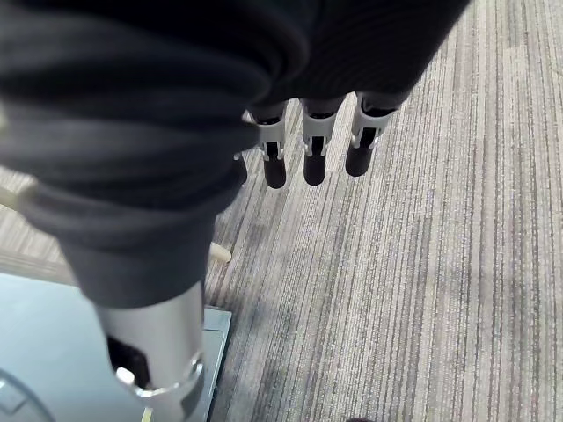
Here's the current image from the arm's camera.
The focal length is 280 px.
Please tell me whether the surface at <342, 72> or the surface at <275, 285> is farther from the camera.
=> the surface at <275, 285>
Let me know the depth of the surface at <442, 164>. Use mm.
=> about 449 mm
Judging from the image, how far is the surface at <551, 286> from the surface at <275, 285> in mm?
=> about 362 mm
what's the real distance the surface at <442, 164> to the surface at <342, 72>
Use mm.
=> about 456 mm
